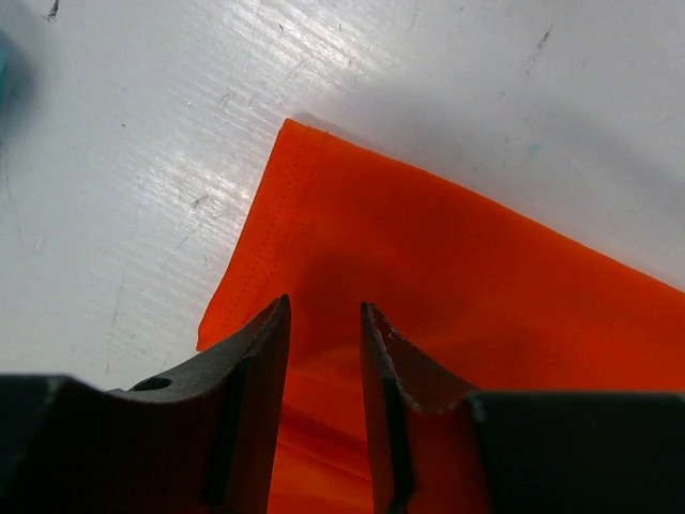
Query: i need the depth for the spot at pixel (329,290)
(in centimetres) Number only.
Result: 17.1
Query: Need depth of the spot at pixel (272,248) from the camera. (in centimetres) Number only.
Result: 16.7
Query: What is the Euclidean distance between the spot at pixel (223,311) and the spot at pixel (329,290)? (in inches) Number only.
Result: 1.8
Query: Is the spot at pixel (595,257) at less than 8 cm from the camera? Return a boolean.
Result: False
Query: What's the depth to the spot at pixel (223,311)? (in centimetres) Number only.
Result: 17.7
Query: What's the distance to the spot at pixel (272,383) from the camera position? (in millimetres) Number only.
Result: 119
